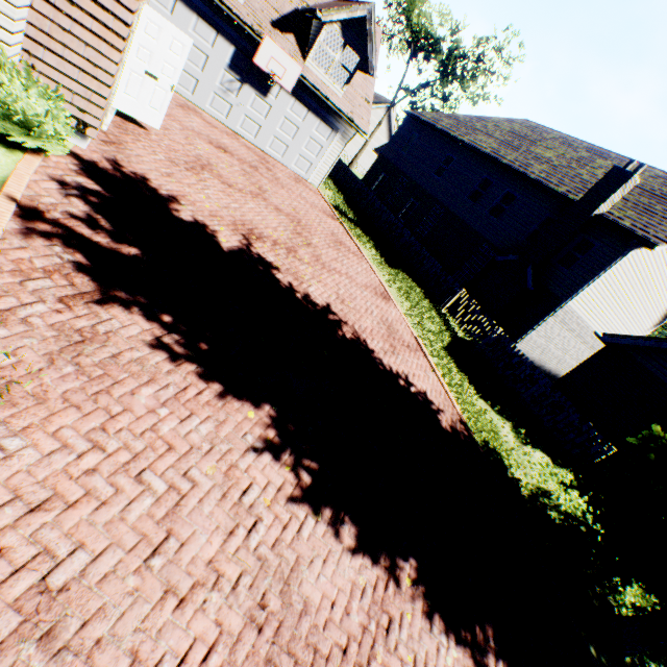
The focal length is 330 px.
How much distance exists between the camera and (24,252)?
419 cm

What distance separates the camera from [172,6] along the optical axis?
464 inches

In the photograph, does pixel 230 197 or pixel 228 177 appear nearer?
pixel 230 197

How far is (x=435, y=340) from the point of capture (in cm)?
1230

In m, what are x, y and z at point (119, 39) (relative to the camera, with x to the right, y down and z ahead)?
(-3.48, -4.78, 5.41)

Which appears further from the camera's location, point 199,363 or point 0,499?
point 199,363

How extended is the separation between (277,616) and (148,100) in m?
10.6

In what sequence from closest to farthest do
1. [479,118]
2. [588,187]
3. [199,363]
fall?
[199,363] < [588,187] < [479,118]

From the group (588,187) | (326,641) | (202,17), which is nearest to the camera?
(326,641)

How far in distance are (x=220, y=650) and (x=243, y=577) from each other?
578 millimetres

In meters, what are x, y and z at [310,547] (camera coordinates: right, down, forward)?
(-0.30, 2.70, 4.20)

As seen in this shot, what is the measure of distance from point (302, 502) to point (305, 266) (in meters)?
6.38

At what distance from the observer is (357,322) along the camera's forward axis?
29.9 ft

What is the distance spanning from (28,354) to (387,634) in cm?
527

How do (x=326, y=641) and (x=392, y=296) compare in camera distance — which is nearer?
(x=326, y=641)

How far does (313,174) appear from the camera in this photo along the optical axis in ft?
56.7

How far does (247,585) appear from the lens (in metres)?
3.51

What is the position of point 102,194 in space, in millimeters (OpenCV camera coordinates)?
(-4013, -2418, 5797)

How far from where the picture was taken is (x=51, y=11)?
5.01 metres

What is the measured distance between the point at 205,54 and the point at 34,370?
14761 mm

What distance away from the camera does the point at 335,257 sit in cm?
1147

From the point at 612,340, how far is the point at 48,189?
16.9m

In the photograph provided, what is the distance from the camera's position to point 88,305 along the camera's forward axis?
4.29 metres
